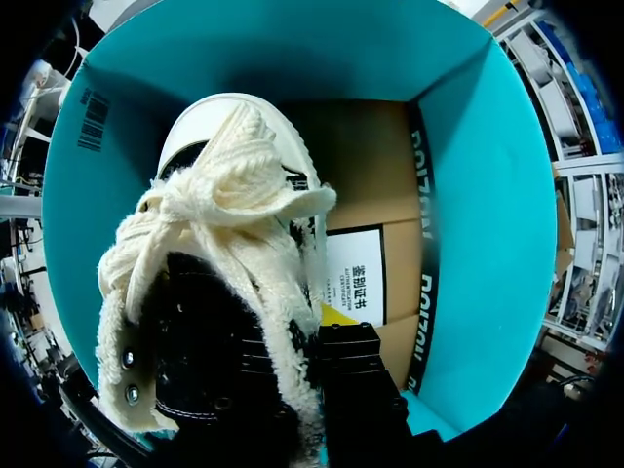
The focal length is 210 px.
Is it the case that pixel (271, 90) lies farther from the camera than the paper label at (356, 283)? no
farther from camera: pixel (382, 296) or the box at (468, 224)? Pixel (382, 296) is more distant.
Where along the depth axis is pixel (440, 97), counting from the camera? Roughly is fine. Depth: 14 cm.
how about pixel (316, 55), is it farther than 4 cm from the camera yes
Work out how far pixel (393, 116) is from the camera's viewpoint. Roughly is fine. Somewhere near 19 cm.
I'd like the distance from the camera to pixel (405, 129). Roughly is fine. That's 20 cm.
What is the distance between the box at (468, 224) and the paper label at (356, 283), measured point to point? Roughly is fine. 12 cm
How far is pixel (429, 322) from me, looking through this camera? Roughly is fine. 19 cm, roughly.
